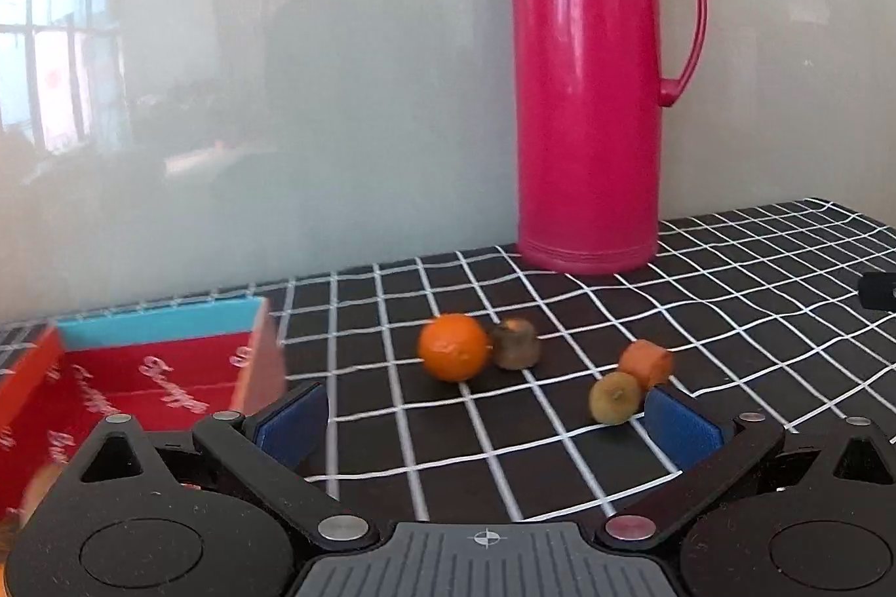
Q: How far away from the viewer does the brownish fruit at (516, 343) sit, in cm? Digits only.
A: 29
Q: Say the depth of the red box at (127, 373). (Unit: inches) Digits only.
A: 10
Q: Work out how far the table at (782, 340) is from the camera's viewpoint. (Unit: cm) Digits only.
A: 30
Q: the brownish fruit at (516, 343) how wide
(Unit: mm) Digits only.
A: 29
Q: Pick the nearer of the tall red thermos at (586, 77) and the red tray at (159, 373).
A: red tray
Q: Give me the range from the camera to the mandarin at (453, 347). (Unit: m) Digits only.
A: 0.27
